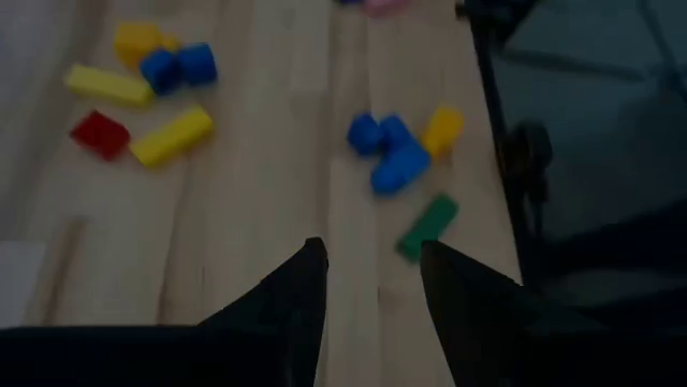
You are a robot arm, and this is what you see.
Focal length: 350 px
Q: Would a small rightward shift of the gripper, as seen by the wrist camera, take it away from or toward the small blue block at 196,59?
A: away from
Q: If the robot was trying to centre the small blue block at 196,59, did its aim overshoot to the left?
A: no
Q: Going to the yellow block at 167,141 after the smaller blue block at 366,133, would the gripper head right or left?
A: left
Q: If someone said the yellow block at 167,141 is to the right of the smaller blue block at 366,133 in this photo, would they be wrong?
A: yes
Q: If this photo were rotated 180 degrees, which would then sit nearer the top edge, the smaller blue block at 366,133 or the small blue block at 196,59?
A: the smaller blue block
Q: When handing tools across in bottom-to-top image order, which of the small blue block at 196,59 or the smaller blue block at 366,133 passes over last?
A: the small blue block
